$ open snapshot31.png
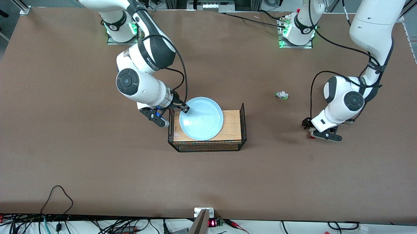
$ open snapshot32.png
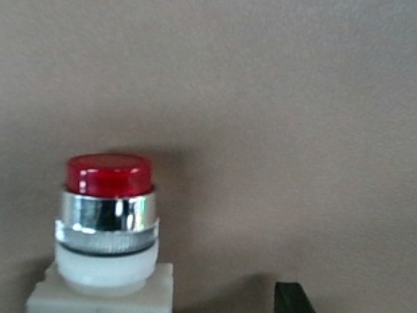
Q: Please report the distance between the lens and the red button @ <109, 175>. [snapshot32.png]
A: 13.3 cm
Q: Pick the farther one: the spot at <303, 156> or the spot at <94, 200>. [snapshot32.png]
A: the spot at <303, 156>
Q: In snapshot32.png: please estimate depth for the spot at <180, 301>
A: 16.4 cm
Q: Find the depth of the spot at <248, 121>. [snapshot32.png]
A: 15.3 cm
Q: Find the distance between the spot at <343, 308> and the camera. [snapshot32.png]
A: 16.7 cm
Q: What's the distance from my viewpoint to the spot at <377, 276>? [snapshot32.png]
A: 16.5 cm
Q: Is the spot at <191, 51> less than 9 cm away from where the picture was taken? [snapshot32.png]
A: no
